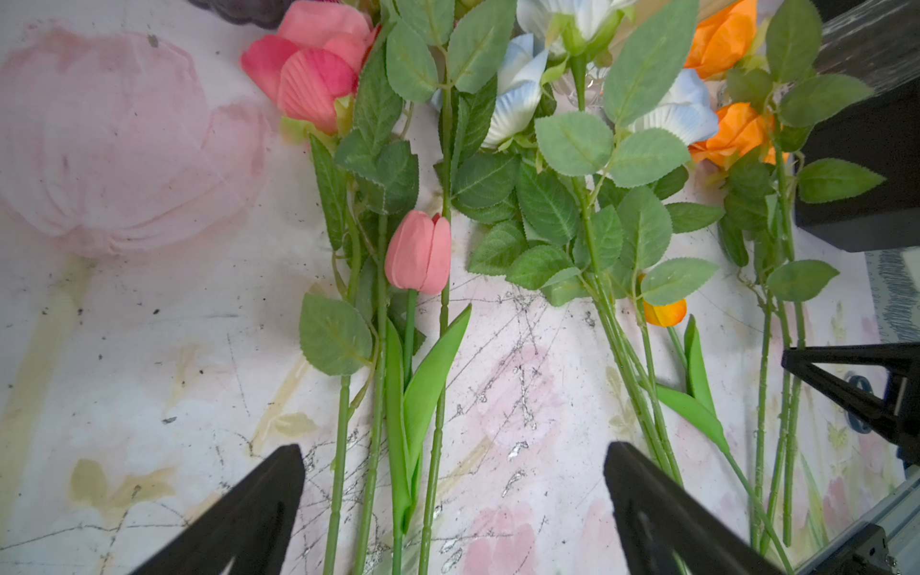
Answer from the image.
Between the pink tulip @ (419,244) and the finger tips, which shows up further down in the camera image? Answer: The finger tips
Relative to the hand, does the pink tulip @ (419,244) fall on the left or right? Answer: left
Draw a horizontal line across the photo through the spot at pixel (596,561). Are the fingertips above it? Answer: Yes
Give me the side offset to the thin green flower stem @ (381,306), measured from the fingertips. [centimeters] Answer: left: 4.2
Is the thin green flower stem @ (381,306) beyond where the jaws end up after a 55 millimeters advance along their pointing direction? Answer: Yes
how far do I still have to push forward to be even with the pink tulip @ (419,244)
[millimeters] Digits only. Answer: 100
